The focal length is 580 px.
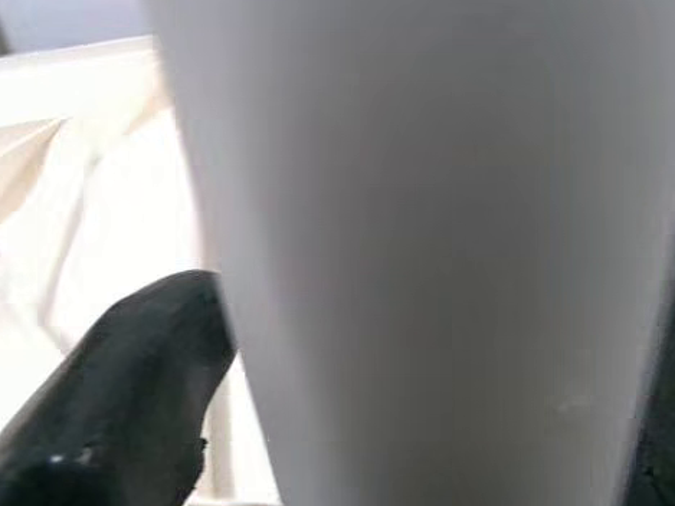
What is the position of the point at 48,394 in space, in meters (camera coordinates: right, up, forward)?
(-0.029, -0.014, 0.062)

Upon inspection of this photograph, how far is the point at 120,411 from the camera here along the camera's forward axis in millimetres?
60

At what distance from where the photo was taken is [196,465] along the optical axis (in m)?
0.071

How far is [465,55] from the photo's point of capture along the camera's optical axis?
4.5 cm

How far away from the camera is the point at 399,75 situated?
0.151 ft

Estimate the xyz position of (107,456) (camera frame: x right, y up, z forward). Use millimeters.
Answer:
(-22, -20, 58)

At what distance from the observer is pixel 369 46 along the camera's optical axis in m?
0.047

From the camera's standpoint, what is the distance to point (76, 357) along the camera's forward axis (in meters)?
0.066

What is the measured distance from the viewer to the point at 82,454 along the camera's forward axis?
0.057 m

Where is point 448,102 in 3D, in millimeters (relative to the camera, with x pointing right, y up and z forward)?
(9, 12, 46)

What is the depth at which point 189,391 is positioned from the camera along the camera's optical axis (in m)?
0.071

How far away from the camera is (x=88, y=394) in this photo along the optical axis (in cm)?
6.1
